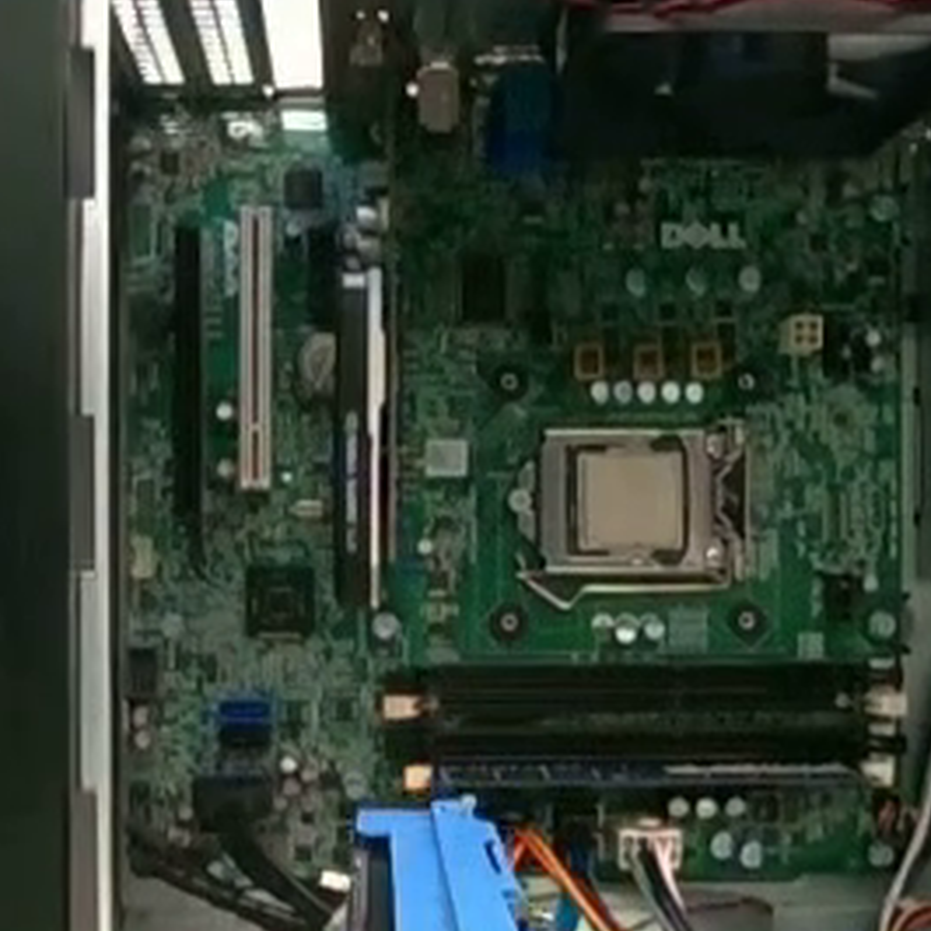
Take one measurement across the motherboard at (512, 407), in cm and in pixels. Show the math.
Physical size ≈ 19.9 cm
Edges: (506, 816), (516, 173)
Size in pixels = √((516 - 506)² + (816 - 173)²) = 643 px
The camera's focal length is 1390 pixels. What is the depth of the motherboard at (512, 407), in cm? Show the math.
Distance = focal length · physical size / size in pixels = 1390 · 19.9 / 643 = 43.0 cm
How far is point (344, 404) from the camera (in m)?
0.364
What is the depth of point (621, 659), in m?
0.434
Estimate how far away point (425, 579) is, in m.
0.432
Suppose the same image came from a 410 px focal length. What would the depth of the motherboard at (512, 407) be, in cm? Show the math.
Distance = focal length · physical size / size in pixels = 410 · 19.9 / 643 = 12.7 cm
